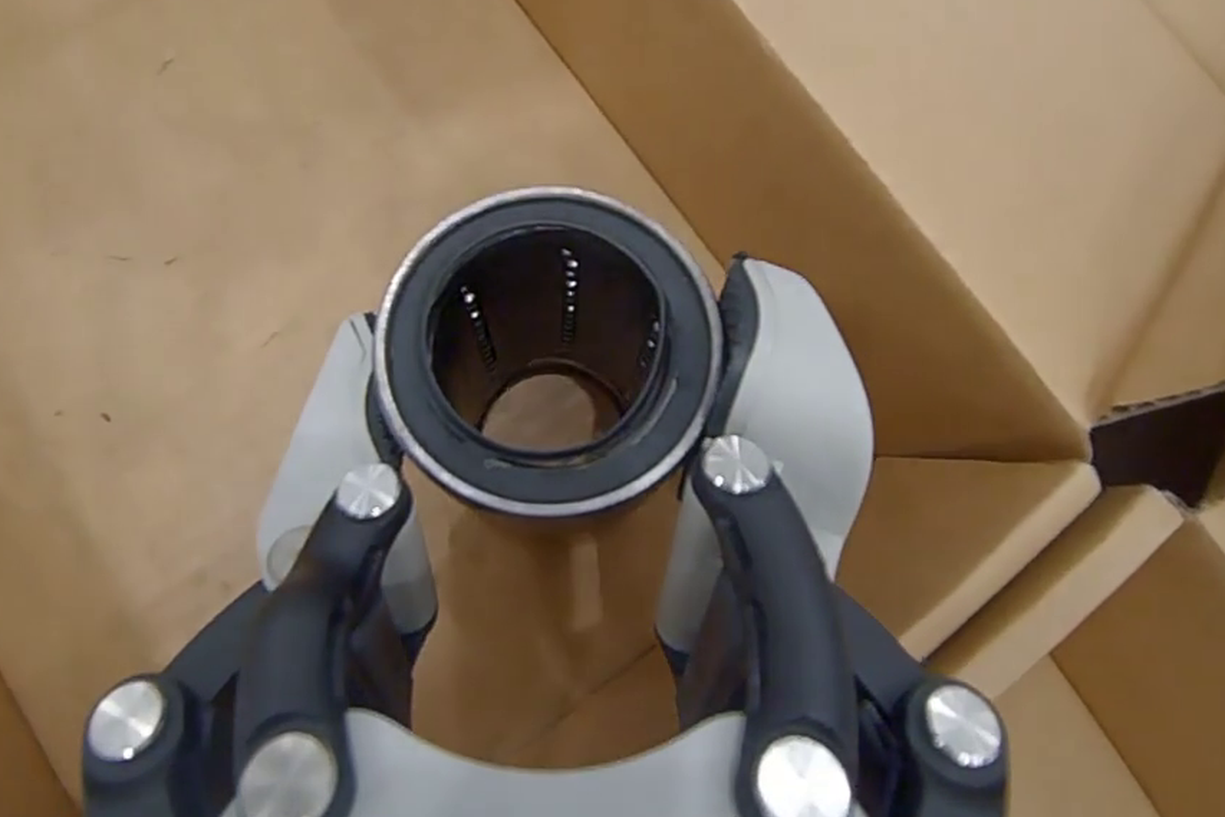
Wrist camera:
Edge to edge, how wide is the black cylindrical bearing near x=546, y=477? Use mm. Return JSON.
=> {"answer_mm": 52}
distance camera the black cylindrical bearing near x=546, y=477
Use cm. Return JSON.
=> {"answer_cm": 9.8}
